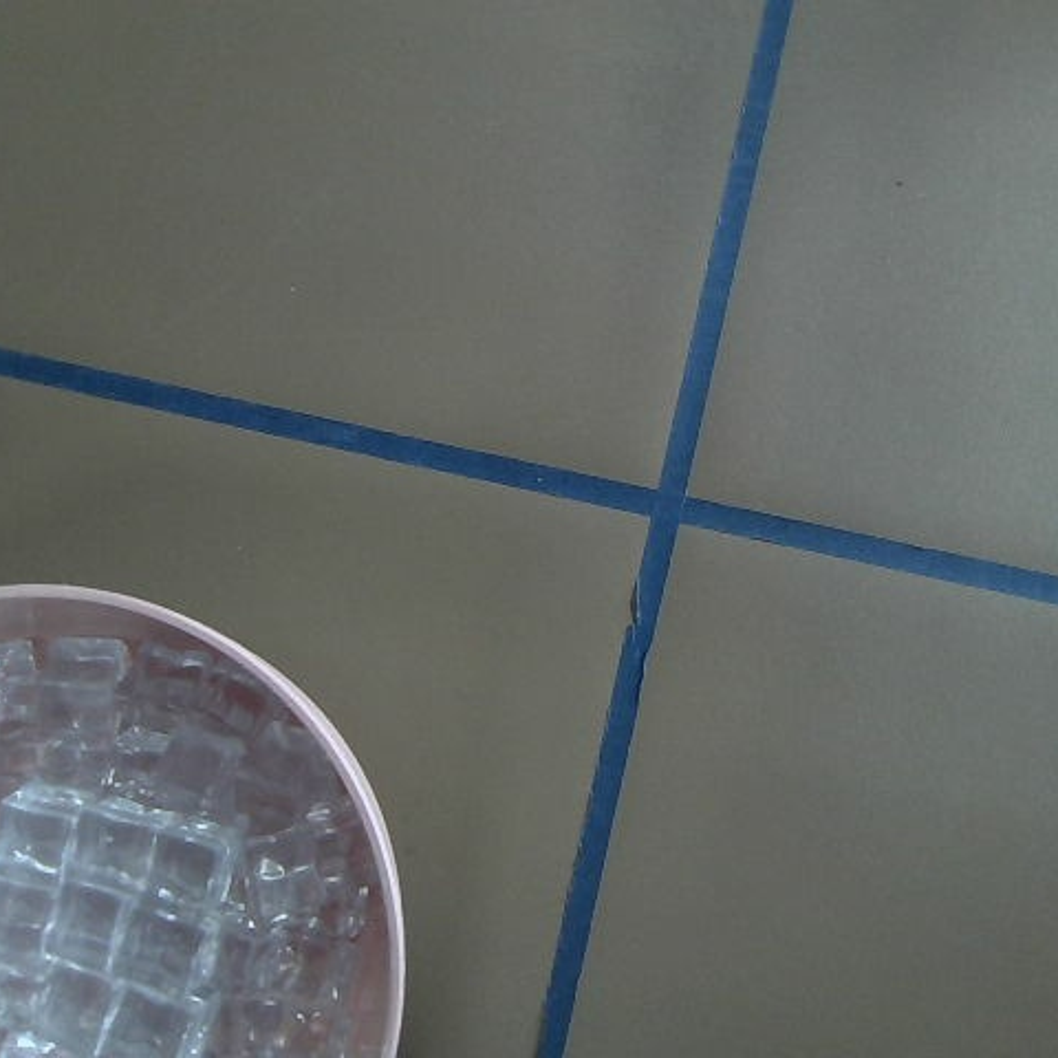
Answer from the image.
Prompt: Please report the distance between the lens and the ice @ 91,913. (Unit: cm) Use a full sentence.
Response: Relative to the camera, the ice @ 91,913 sits at a depth of 30.3 centimeters.

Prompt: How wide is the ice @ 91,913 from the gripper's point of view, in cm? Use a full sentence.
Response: To grasp the ice @ 91,913, the gripper must open about 2.1 centimeters.

